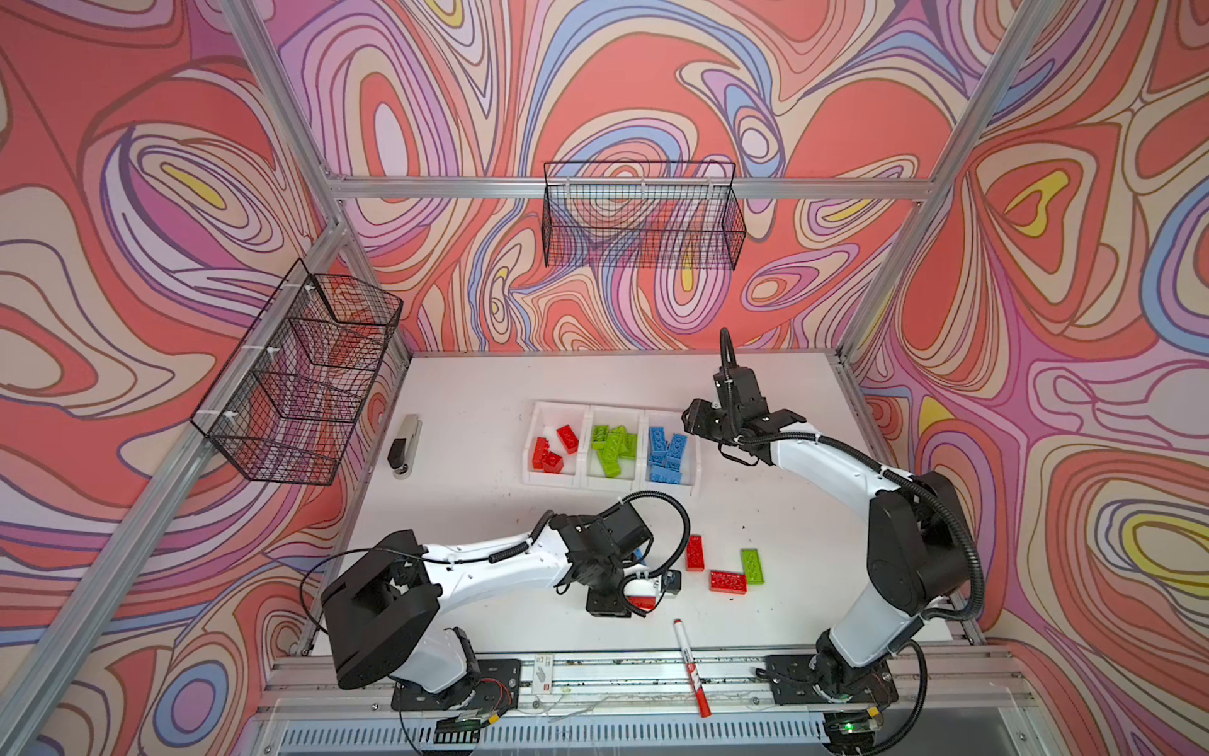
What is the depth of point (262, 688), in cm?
74.2
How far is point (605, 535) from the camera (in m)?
0.65
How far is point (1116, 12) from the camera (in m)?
0.61
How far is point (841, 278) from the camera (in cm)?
111.6
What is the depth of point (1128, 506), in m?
0.59
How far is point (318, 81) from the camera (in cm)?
79.4
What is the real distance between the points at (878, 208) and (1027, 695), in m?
0.93
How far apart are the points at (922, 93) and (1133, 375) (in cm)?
58.2
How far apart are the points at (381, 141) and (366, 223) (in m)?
0.19
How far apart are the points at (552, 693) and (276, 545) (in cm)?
52.8
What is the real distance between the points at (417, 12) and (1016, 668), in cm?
145.5
